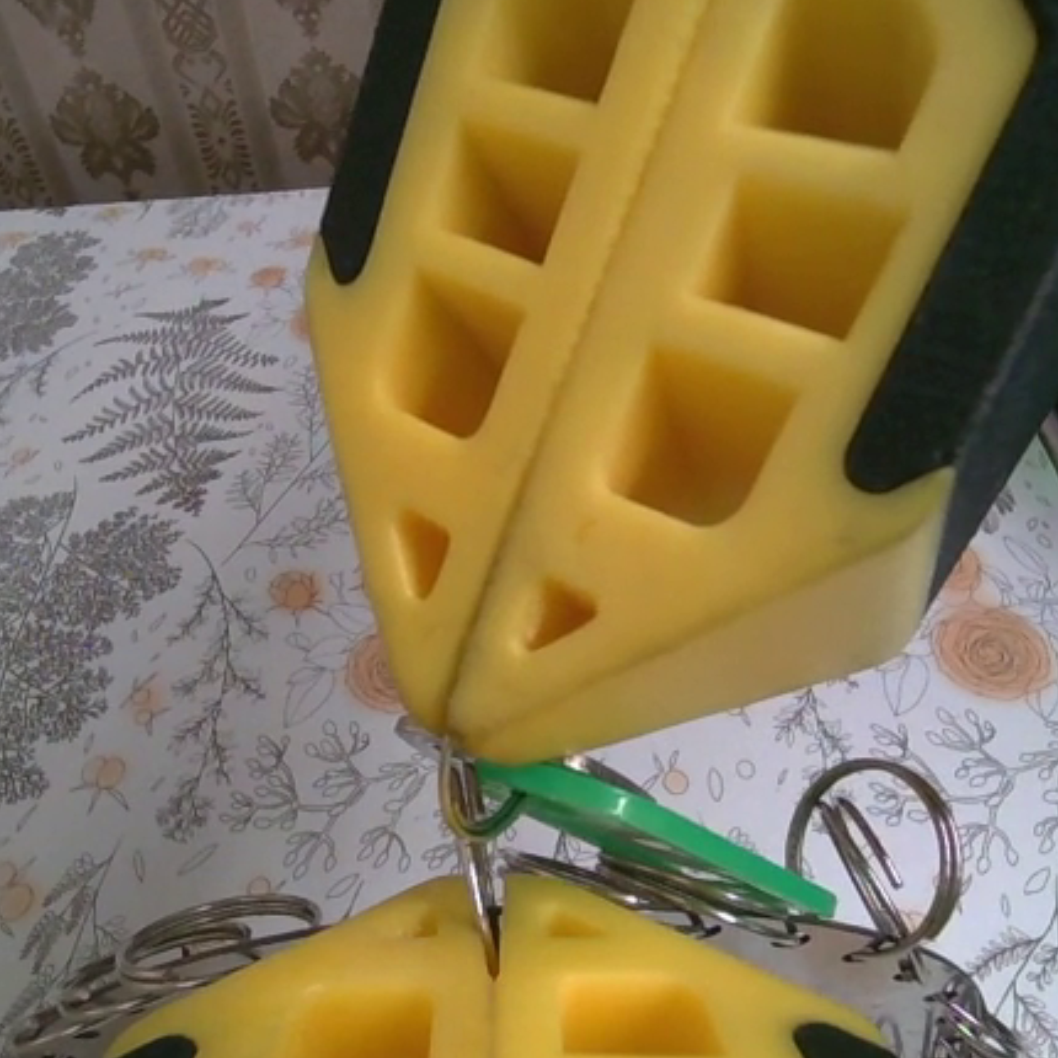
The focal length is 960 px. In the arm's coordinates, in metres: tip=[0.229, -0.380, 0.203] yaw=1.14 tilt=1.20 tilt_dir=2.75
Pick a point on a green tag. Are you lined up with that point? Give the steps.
Green tag: at (650, 830)
Spot straight below the gripper: (494, 923)
Offset right in the picture ≈ 0.016 m
Offset up in the picture ≈ 0.005 m
Picture right, in the arm's axes = (cos(yaw), sin(yaw)) = (cos(1.14), sin(1.14)) = (0.418, 0.909)
Picture up, in the arm's axes = (-sin(yaw), cos(yaw)) = (-0.909, 0.418)
Move = offset right × picture right + offset up × picture up = 0.016 × (0.418, 0.909) + 0.005 × (-0.909, 0.418) = (0.002, 0.017) m
Goal = tip + move = (0.229, -0.380) + (0.002, 0.017) = (0.231, -0.363) m
Length of the move = √(0.002² + 0.017²) = 0.017 m
Lined up (within 0.02 m)? 0.017 < 0.02, so yes
